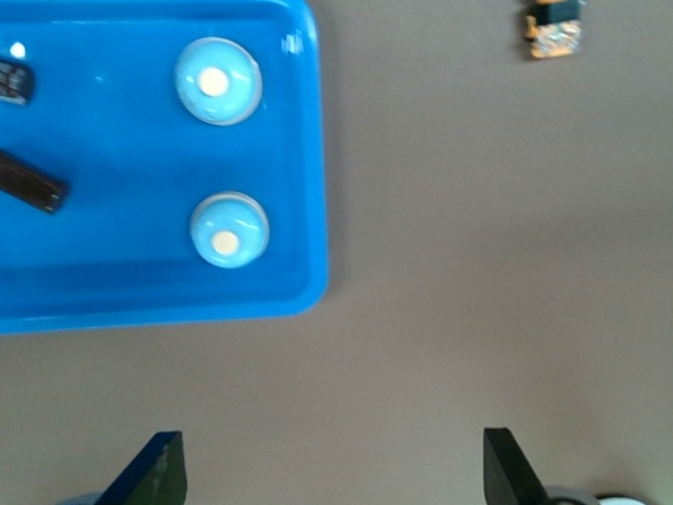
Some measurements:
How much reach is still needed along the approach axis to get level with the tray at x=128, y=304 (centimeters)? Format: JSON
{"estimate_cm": 27.4}

